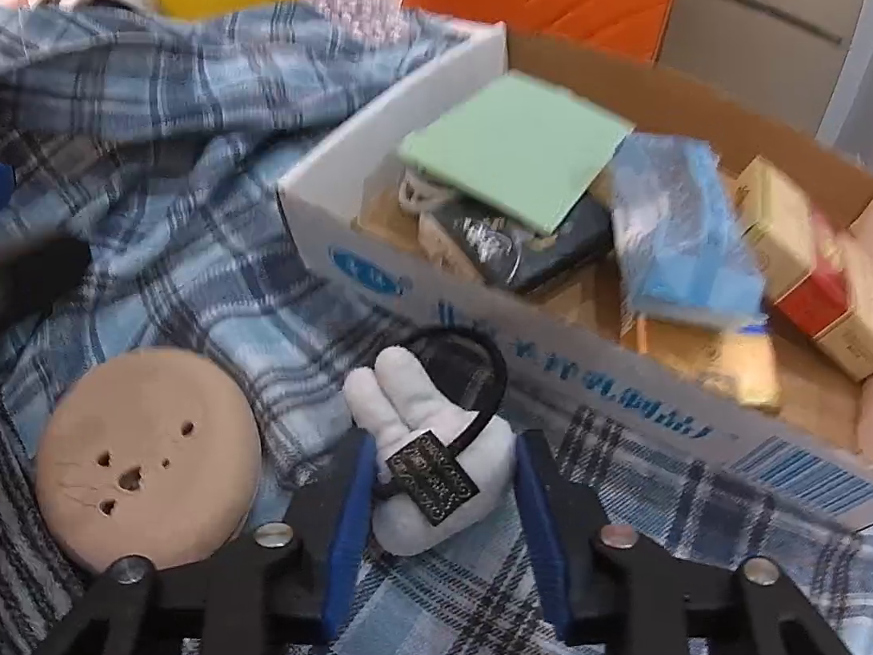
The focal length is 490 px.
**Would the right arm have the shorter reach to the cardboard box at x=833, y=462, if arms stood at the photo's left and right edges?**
yes

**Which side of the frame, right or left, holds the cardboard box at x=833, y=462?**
right

